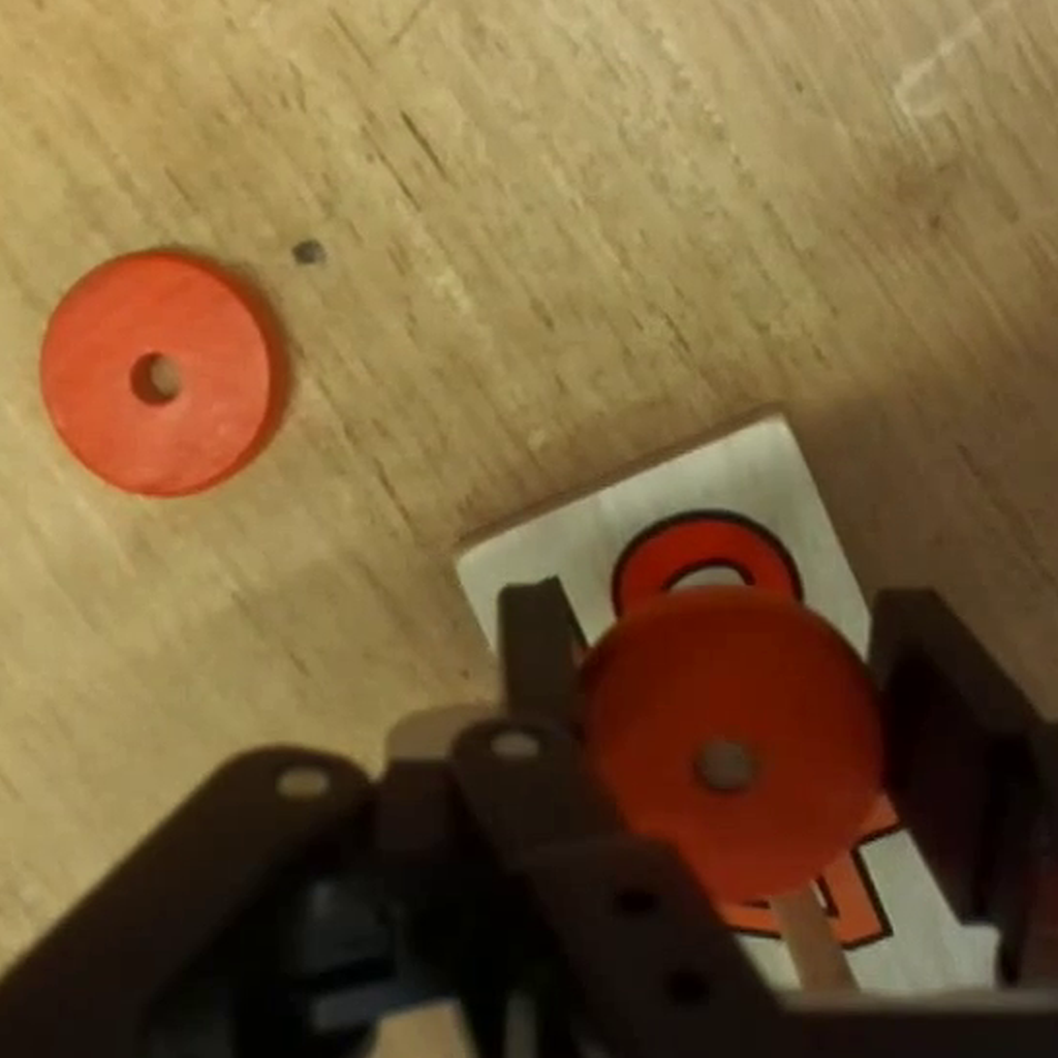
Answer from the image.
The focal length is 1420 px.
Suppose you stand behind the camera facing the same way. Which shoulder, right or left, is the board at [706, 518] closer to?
right
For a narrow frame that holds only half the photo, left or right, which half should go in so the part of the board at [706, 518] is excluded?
left
